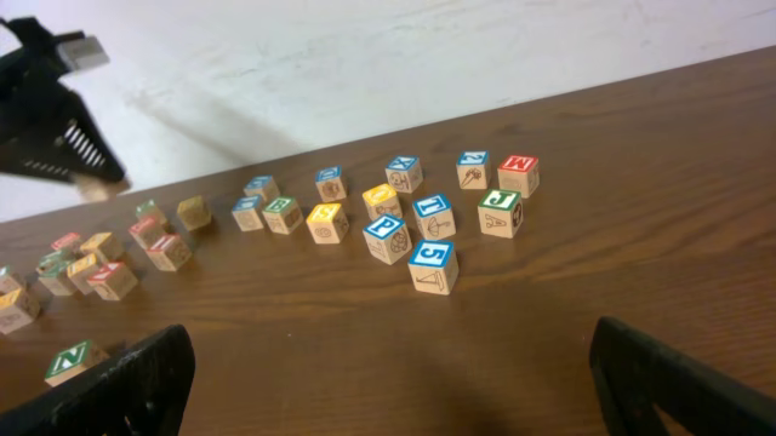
[INFO] forward gripper travel left to the red-rimmed cube located at 518,170 (metres): 0.290
[INFO] the block located at 432,260 forward distance from tips along the gripper's pointing direction (metres): 0.190
[INFO] the block located at 432,260 lateral offset from the jaws (metres; use signs: + is right): 0.036
[INFO] the red-rimmed cube located at 518,170 lateral side vs the fingertips: right
